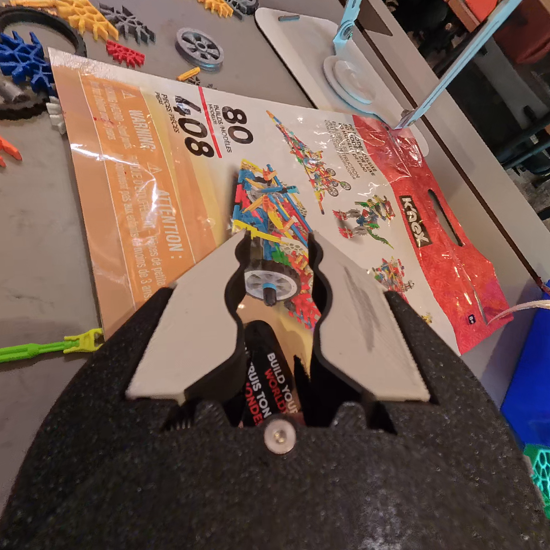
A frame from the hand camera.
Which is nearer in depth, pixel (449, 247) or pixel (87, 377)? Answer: pixel (87, 377)
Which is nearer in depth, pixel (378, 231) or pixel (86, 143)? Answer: pixel (86, 143)
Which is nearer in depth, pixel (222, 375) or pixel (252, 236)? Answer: pixel (222, 375)
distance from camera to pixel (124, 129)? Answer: 0.15 m
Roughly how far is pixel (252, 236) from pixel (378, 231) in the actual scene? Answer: 0.12 m
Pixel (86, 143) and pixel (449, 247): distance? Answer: 0.31 m
